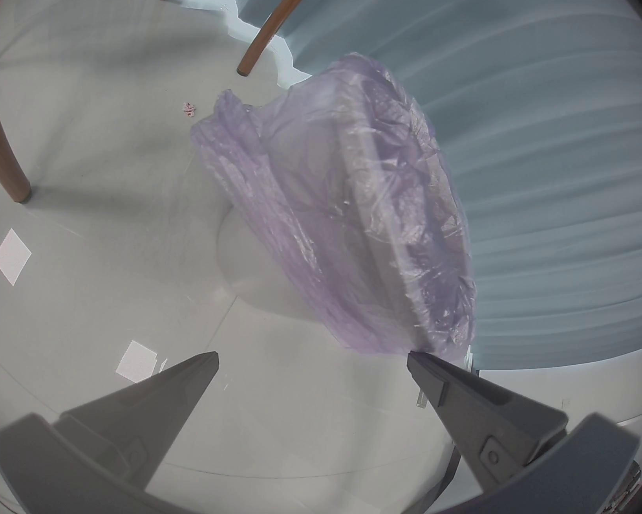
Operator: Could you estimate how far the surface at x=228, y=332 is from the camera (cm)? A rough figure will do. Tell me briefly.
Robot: From where the picture was taken, the surface at x=228, y=332 is about 26 cm away.
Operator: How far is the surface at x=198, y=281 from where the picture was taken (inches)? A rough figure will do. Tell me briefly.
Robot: In camera coordinates, the surface at x=198, y=281 has a depth of 9 in.
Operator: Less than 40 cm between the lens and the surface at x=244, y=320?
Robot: Yes.
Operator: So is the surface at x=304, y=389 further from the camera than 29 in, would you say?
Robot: No.
